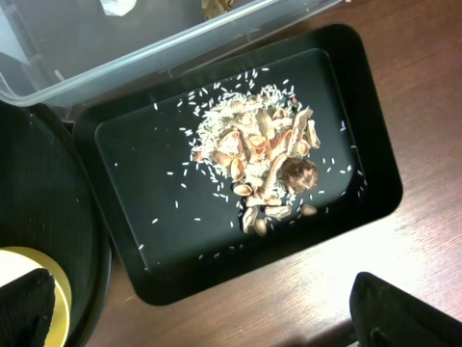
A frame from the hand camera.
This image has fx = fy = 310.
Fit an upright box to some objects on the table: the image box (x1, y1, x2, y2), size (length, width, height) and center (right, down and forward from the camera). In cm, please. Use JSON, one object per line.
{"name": "black rectangular tray", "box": [73, 24, 402, 305], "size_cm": [27.7, 19.8, 3.5], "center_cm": [1.1, -0.8, 30.5]}

